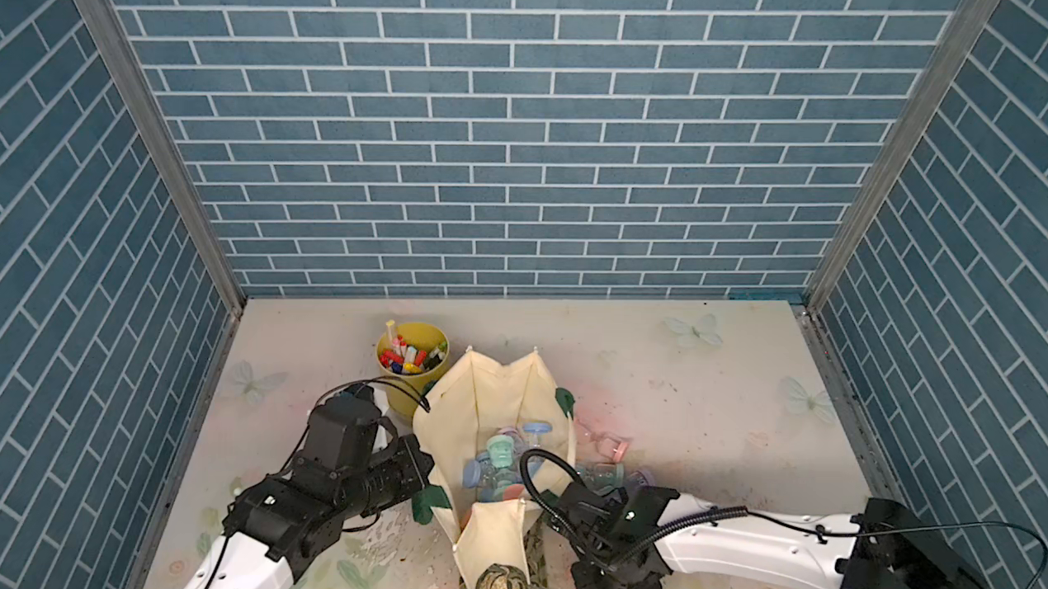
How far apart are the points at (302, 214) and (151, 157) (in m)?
0.247
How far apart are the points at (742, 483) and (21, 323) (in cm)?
102.1
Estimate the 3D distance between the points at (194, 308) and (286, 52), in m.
0.492
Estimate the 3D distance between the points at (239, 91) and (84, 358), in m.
0.455
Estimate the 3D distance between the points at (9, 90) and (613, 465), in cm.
92.7
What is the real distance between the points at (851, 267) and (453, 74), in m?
0.830
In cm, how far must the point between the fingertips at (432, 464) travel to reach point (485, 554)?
13.3
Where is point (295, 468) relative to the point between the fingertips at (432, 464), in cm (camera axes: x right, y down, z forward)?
-10.8, -3.2, -19.9
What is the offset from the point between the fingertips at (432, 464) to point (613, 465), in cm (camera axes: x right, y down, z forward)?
26.7, 3.8, 19.3
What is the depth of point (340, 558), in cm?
89.4
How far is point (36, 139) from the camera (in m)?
0.740
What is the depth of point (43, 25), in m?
0.746
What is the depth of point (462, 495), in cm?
92.0
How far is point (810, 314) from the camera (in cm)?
127.4
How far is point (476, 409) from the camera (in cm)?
97.3
